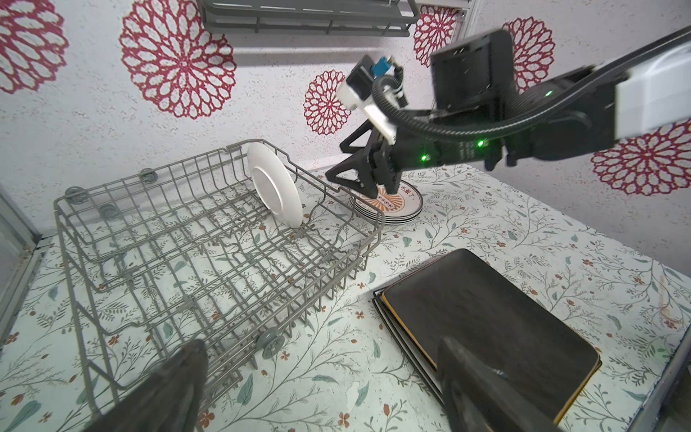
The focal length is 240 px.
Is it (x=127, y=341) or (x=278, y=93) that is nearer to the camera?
(x=127, y=341)

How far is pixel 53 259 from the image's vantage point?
45.1 centimetres

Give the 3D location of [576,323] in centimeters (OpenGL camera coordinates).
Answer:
(41.6, -16.8, -39.9)

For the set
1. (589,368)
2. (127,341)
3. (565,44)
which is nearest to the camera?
(589,368)

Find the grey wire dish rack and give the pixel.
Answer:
(179, 255)

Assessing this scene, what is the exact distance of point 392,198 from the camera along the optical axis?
24.01 inches

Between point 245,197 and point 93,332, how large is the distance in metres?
0.359

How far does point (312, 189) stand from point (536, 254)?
0.534 metres

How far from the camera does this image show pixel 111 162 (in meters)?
0.529

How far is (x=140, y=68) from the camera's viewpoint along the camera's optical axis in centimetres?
47.5

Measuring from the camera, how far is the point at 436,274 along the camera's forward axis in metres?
0.394

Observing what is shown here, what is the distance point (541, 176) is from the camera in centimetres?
70.3

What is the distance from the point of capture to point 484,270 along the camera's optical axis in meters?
0.408

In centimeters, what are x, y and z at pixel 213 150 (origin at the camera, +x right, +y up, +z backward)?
(-27.5, 14.6, -59.7)

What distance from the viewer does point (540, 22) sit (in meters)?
0.626

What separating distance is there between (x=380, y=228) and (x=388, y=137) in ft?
0.547

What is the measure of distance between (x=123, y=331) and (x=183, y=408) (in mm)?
394

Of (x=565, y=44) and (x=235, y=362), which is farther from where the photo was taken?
(x=565, y=44)
